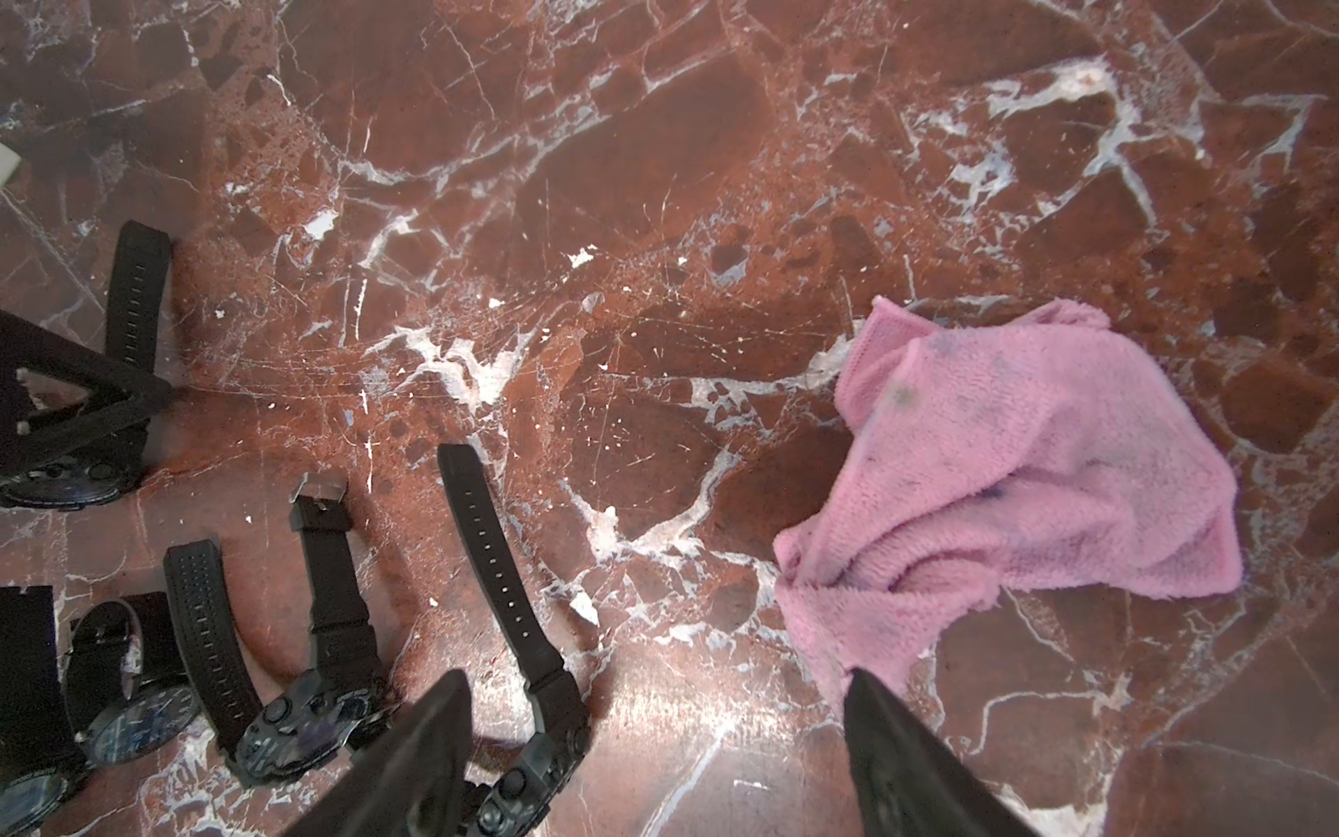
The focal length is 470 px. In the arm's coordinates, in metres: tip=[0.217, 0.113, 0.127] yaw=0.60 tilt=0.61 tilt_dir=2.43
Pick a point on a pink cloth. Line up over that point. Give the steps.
Pink cloth: at (1034, 469)
Spot straight below the gripper: (703, 577)
Offset right in the image ≈ 0.128 m
Offset up in the image ≈ 0.046 m
Image right, in the arm's axes = (cos(yaw), sin(yaw)) = (cos(0.60), sin(0.60)) = (0.825, 0.565)
Image up, in the arm's axes = (-sin(yaw), cos(yaw)) = (-0.565, 0.825)
Move = offset right × image right + offset up × image up = 0.128 × (0.825, 0.565) + 0.046 × (-0.565, 0.825) = (0.080, 0.110) m
New position = tip + move = (0.217, 0.113) + (0.080, 0.110) = (0.297, 0.223) m
Length of the move = √(0.080² + 0.110²) = 0.136 m
Lined up before moving (within 0.02 m)? 0.136 ≥ 0.02, so no
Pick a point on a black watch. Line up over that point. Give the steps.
Black watch: at (132, 704)
Spot straight below the gripper: (703, 577)
Offset right in the image ≈ -0.264 m
Offset up in the image ≈ -0.060 m
Image right, in the arm's axes = (cos(yaw), sin(yaw)) = (cos(0.60), sin(0.60)) = (0.825, 0.565)
Image up, in the arm's axes = (-sin(yaw), cos(yaw)) = (-0.565, 0.825)
Move = offset right × image right + offset up × image up = -0.264 × (0.825, 0.565) + (-0.060) × (-0.565, 0.825) = (-0.184, -0.199) m
New position = tip + move = (0.217, 0.113) + (-0.184, -0.199) = (0.033, -0.086) m
Length of the move = √((-0.184)² + (-0.199)²) = 0.271 m
Lined up before moving (within 0.02 m)? 0.271 ≥ 0.02, so no
